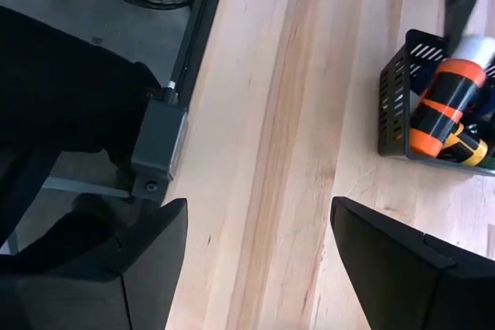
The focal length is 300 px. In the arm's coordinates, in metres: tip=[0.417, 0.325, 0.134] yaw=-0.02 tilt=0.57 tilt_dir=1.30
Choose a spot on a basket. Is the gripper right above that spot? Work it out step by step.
Basket: pixel (422, 51)
Going straight down, the gripper lands at: (225, 219)
Gap right in the image ~ 0.170 m
Gap up in the image ~ 0.145 m
Image right, in the arm's axes = (cos(yaw), sin(yaw)) = (cos(-0.02), sin(-0.02)) = (1.000, -0.020)
Image up, in the arm's axes = (-sin(yaw), cos(yaw)) = (0.020, 1.000)
Move = gap right * image right + gap up * image up = 0.170 * (1.000, -0.020) + 0.145 * (0.020, 1.000) = (0.173, 0.142) m
Goal = tip + move = (0.417, 0.325) + (0.173, 0.142) = (0.590, 0.467) m
Length of the move = sqrt(0.173**2 + 0.142**2) = 0.224 m
Lined up (within 0.02 m)? 0.224 >= 0.02, so no
